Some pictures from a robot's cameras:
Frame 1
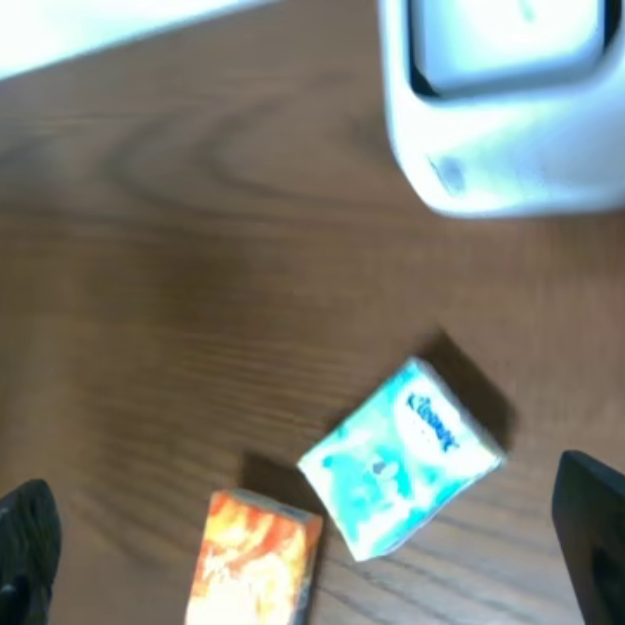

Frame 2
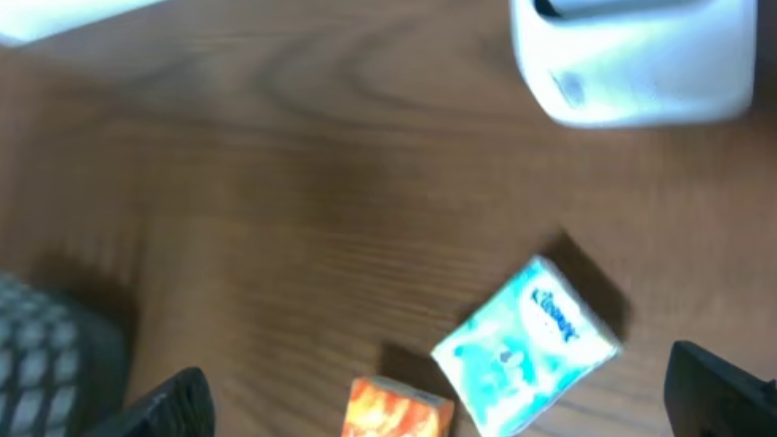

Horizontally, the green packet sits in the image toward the right.
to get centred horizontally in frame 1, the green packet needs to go left.
